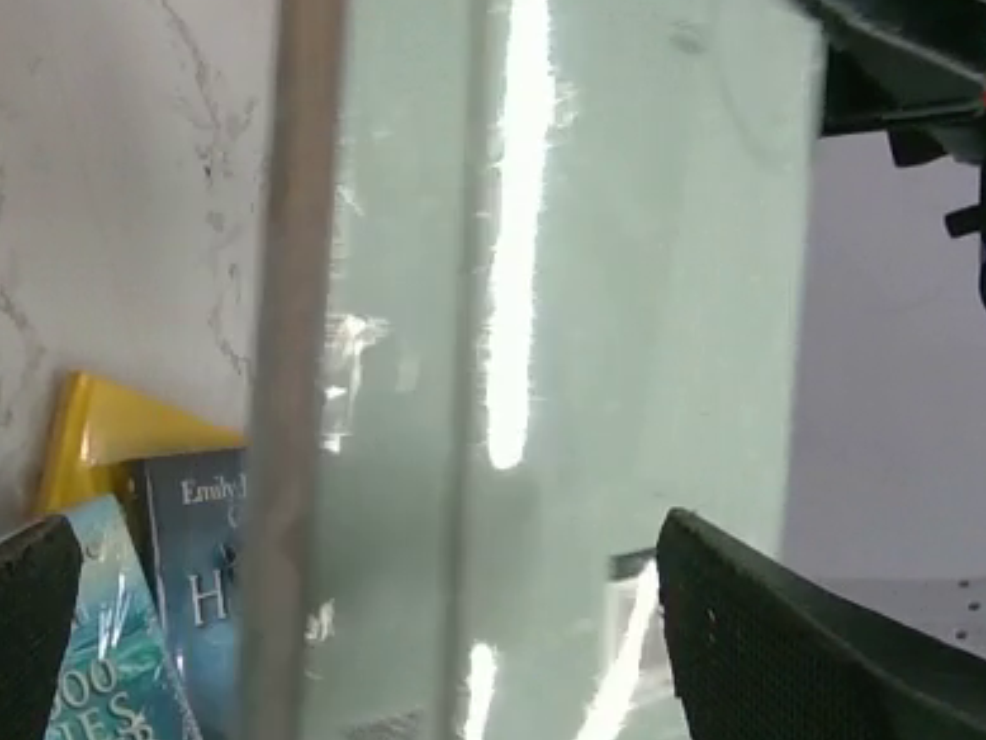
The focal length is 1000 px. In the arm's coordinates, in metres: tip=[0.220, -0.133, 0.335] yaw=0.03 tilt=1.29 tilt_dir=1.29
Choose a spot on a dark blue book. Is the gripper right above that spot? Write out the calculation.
Dark blue book: pixel (193, 492)
Where the gripper would land: (359, 513)
Gap right in the image ≈ 0.181 m, ignoring height (the point only appears left of the landing spot because of the viewpoint)
Gap up in the image ≈ 0.061 m
Image right, in the arm's axes = (cos(yaw), sin(yaw)) = (cos(0.03), sin(0.03)) = (1.000, 0.030)
Image up, in the arm's axes = (-sin(yaw), cos(yaw)) = (-0.030, 1.000)
Move = gap right · image right + gap up · image up = 0.181 · (1.000, 0.030) + 0.061 · (-0.030, 1.000) = (0.179, 0.066) m
Goal = tip + move = (0.220, -0.133) + (0.179, 0.066) = (0.399, -0.067) m
Length of the move = √(0.179² + 0.066²) = 0.191 m
Lined up (within 0.02 m)? 0.191 ≥ 0.02, so no
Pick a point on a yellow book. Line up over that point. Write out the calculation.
Yellow book: pixel (110, 424)
Where the gripper would land: (359, 513)
Gap right in the image ≈ 0.149 m, ignoring height (the point only appears left of the landing spot because of the viewpoint)
Gap up in the image ≈ 0.095 m
Image right, in the arm's axes = (cos(yaw), sin(yaw)) = (cos(0.03), sin(0.03)) = (1.000, 0.030)
Image up, in the arm's axes = (-sin(yaw), cos(yaw)) = (-0.030, 1.000)
Move = gap right · image right + gap up · image up = 0.149 · (1.000, 0.030) + 0.095 · (-0.030, 1.000) = (0.146, 0.099) m
Goal = tip + move = (0.220, -0.133) + (0.146, 0.099) = (0.366, -0.034) m
Length of the move = √(0.146² + 0.099²) = 0.176 m
Lined up already (within 0.02 m)? 0.176 ≥ 0.02, so no
